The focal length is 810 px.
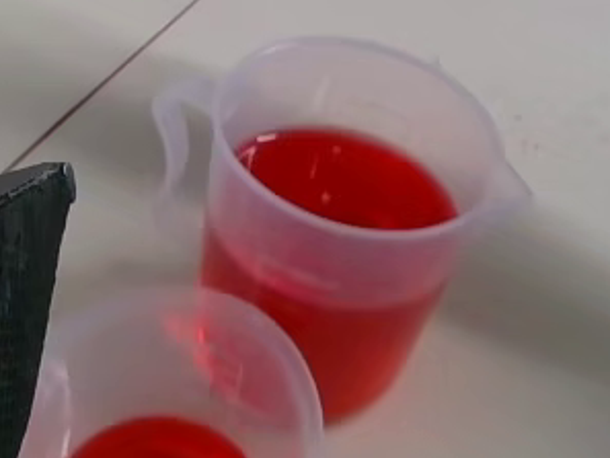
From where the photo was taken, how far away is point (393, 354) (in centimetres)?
28.5

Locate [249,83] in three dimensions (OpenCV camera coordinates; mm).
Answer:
(-19, -50, 271)

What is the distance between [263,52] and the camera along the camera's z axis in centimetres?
27.0

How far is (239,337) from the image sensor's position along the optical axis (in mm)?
227

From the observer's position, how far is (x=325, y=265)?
237mm

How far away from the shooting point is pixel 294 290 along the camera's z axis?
0.810ft

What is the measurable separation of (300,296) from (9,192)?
170 millimetres

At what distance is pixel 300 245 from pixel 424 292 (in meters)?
0.058

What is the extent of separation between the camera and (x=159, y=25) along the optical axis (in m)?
0.430

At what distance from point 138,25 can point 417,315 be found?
24.0cm

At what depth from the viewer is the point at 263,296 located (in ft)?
0.831

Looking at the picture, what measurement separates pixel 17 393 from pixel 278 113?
0.214 meters

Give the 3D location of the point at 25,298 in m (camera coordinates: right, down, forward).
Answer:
(-0.029, 0.007, 0.084)

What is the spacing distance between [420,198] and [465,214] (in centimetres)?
3.1

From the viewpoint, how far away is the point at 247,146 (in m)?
0.278

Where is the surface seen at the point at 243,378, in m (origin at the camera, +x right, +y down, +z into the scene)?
(-0.017, 0.041, 0.231)

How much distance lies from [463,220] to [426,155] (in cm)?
4.8

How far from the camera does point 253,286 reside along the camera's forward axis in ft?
0.829
